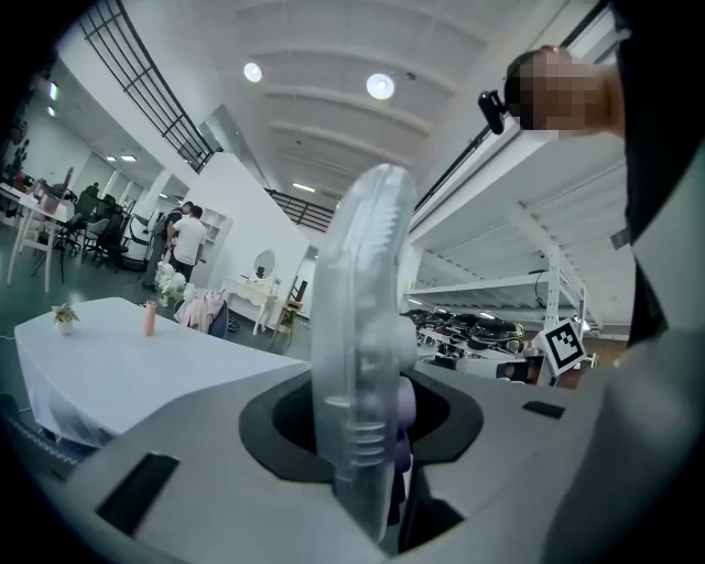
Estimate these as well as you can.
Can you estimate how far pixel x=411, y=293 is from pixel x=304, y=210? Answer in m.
approximately 4.42 m

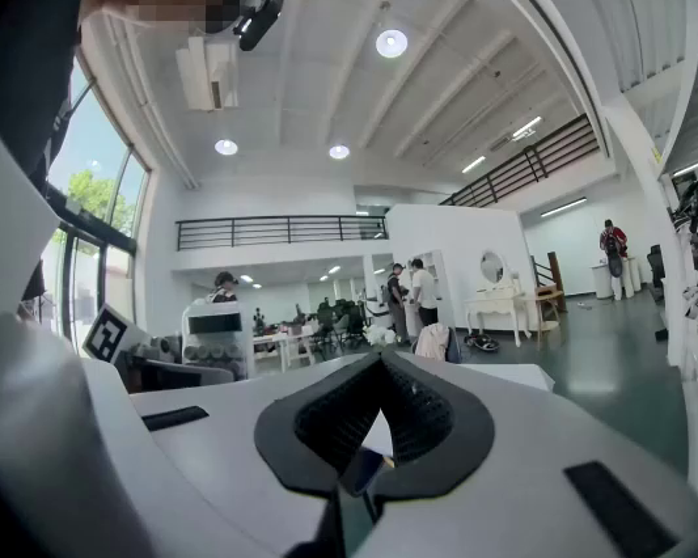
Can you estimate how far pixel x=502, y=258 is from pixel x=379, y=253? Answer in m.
approximately 3.48 m

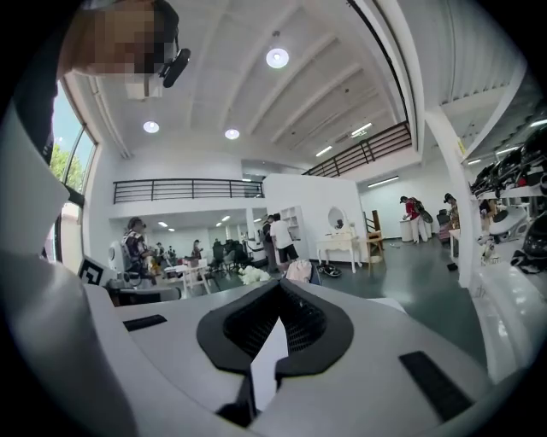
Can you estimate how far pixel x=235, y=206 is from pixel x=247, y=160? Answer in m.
approximately 2.57 m

